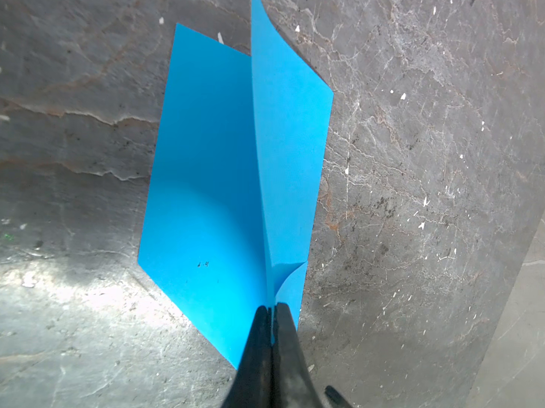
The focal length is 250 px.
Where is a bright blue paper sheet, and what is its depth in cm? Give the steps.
Location: (224, 278)
Edge pixels: (210, 341), (262, 5)
Span in the image = √((262 - 210)² + (341 - 5)²) = 340 px
Real span ≈ 17.2 cm
Depth = focal length · real span / span in the image = 250 · 17.2 / 340 = 12.6 cm
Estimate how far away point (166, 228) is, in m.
0.118
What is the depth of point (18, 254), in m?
0.094
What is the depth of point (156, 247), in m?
0.119
